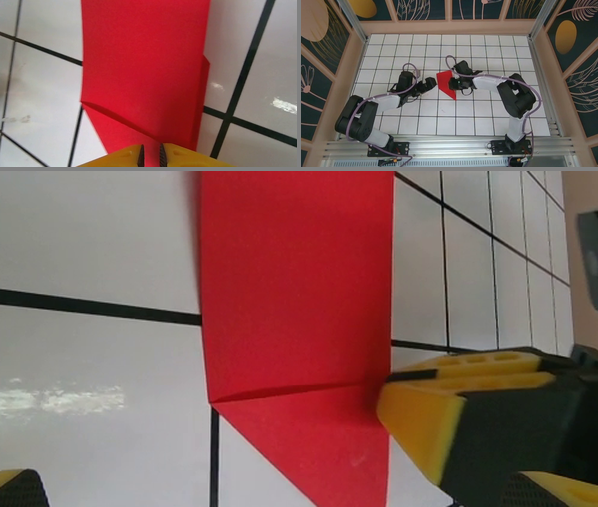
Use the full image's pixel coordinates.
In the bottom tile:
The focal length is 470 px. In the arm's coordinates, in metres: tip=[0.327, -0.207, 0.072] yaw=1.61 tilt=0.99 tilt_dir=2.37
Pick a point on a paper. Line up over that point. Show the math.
Paper: pixel (293, 295)
Spot straight below the gripper: (110, 463)
Offset right in the image ≈ 0.070 m
Offset up in the image ≈ 0.059 m
Image right, in the arm's axes = (cos(yaw), sin(yaw)) = (cos(1.61), sin(1.61)) = (-0.039, 0.999)
Image up, in the arm's axes = (-sin(yaw), cos(yaw)) = (-0.999, -0.039)
Move = offset right · image right + offset up · image up = 0.070 · (-0.039, 0.999) + 0.059 · (-0.999, -0.039) = (-0.062, 0.068) m
Target = tip + move = (0.327, -0.207) + (-0.062, 0.068) = (0.265, -0.139) m
Distance to move = √((-0.062)² + 0.068²) = 0.092 m
Lined up before moving (within 0.02 m)? 0.092 ≥ 0.02, so no
